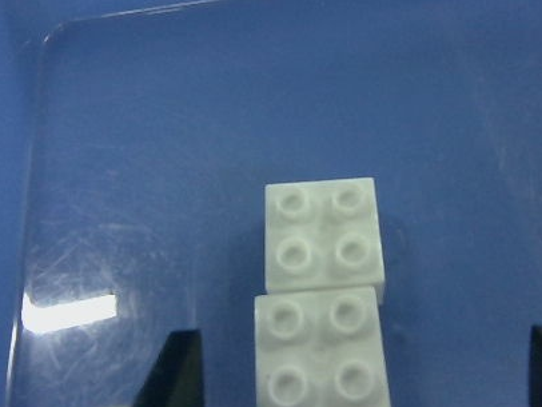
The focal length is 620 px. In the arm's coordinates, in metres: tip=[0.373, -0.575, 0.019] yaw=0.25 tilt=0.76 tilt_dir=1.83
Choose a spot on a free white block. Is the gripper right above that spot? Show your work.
Free white block: at (322, 383)
Where the gripper would land: (363, 350)
Offset right in the image ≈ -0.010 m
Offset up in the image ≈ -0.009 m
Image right, in the arm's axes = (cos(yaw), sin(yaw)) = (cos(0.25), sin(0.25)) = (0.969, 0.247)
Image up, in the arm's axes = (-sin(yaw), cos(yaw)) = (-0.247, 0.969)
Move = offset right × image right + offset up × image up = -0.010 × (0.969, 0.247) + (-0.009) × (-0.247, 0.969) = (-0.007, -0.011) m
Goal = tip + move = (0.373, -0.575) + (-0.007, -0.011) = (0.366, -0.586) m
Distance to move = √((-0.007)² + (-0.011)²) = 0.013 m
Lined up (within 0.02 m)? 0.013 < 0.02, so yes
